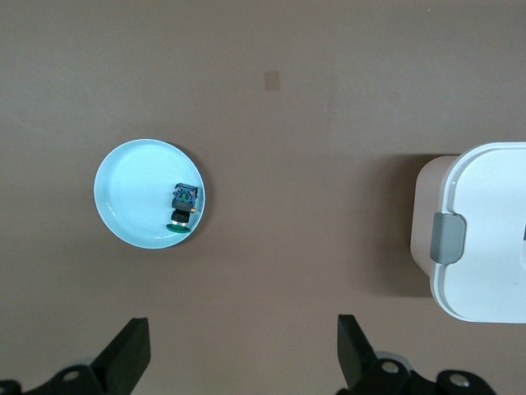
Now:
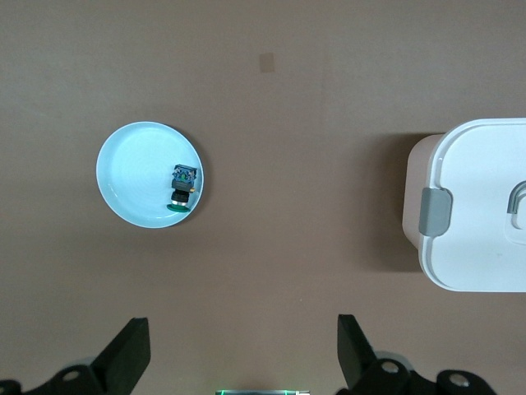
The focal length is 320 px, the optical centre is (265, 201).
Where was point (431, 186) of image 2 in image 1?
[444, 211]
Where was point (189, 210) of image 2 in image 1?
[189, 230]
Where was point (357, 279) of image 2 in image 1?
[363, 304]
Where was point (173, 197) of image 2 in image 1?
[172, 217]
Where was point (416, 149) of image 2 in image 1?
[425, 170]
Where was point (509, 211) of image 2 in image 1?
[525, 238]
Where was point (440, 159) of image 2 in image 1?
[453, 183]
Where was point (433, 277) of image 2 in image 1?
[446, 306]
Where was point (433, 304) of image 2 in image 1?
[442, 331]
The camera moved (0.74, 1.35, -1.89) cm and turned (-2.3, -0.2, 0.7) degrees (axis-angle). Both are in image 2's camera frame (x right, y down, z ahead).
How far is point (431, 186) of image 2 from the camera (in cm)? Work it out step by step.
Same point in image 1: (444, 211)
Lens distortion: small
Corrected for the turn = (444, 211) rotated by (2.3, 0.2, -0.7) degrees = (445, 196)
Disparity in x = 445 - 431 = 14 px
Pixels from centre = 445 - 265 = 180 px
Depth = (focal length * move right - pixels from centre * move ahead) / disparity = (320 * 0.74 - 180 * (-1.89)) / 14 = (236.8 - (-340.2)) / 14 = 577 / 14 = 41.2 cm
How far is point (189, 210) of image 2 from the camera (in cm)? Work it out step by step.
Same point in image 1: (189, 230)
Lens distortion: small
Corrected for the turn = (189, 230) rotated by (2.3, 0.2, -0.7) degrees = (191, 218)
Disparity in y = 218 - 210 = 8 px, too small to triangulate
Depth ~ 55.3 cm
